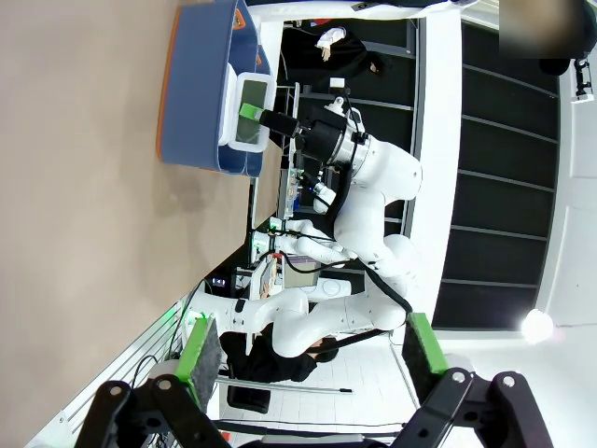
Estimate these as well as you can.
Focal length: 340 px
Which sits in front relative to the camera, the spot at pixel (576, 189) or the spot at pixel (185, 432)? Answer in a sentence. Pretty sure it's the spot at pixel (185, 432).
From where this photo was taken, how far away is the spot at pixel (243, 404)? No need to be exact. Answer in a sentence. That's 8 feet.
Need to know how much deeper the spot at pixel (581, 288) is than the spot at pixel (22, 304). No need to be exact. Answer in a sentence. Depth difference is 9 feet.
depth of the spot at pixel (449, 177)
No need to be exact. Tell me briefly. 13 feet.
